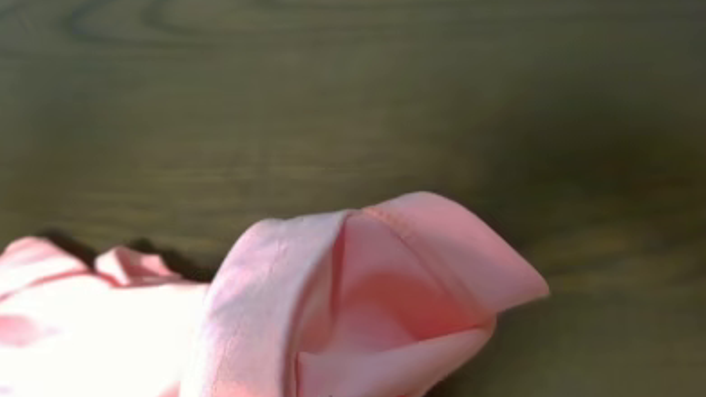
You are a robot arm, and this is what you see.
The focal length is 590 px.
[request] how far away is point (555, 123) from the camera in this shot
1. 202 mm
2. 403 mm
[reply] 2
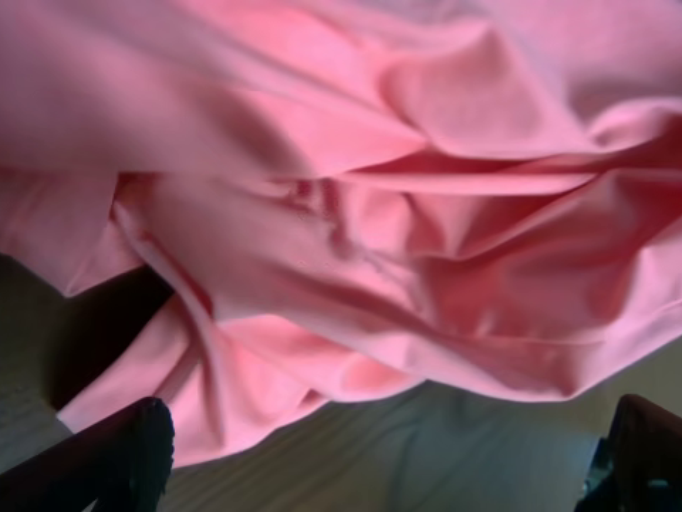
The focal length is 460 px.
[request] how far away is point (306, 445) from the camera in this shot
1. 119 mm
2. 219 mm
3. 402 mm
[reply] 2
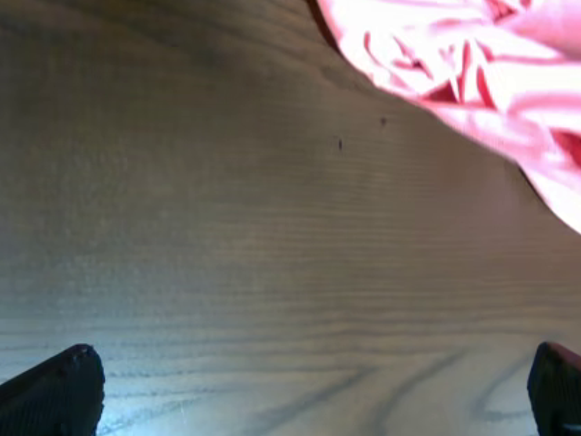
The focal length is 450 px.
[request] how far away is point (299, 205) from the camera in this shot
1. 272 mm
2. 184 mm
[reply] 1
